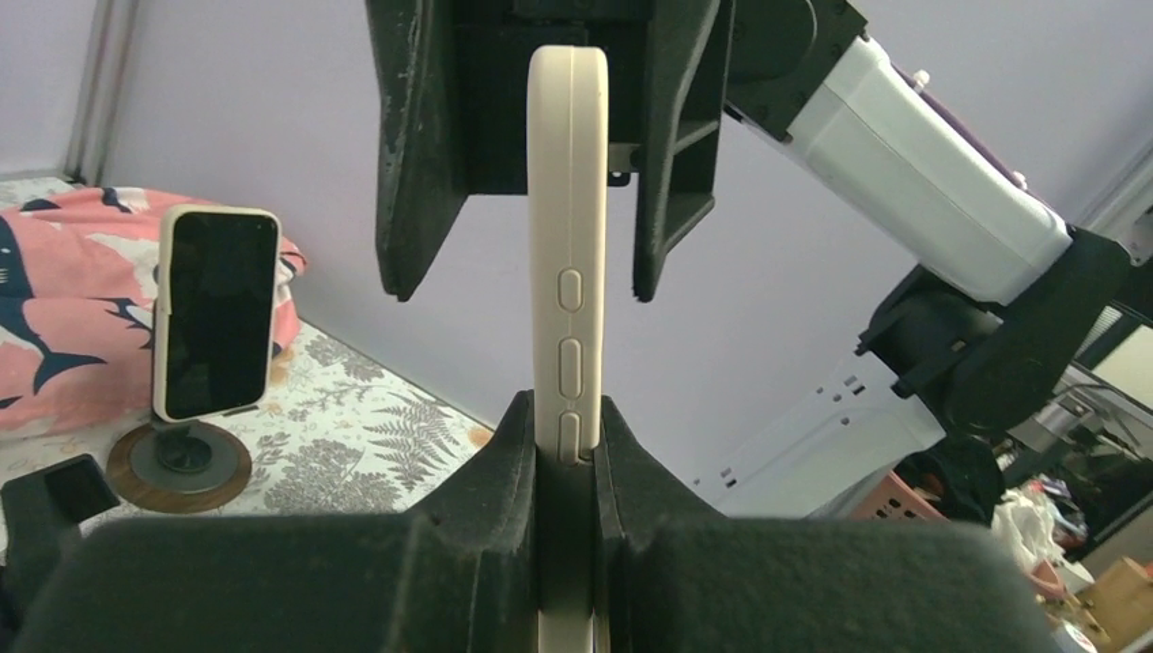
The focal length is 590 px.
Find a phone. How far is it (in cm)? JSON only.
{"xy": [214, 312], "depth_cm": 39.6}
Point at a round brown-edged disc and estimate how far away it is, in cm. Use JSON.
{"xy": [158, 499], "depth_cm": 41.1}
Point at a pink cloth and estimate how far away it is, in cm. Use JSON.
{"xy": [78, 237], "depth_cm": 47.3}
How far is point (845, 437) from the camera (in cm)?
37.1
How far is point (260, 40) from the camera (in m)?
0.660
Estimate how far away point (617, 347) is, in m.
0.732
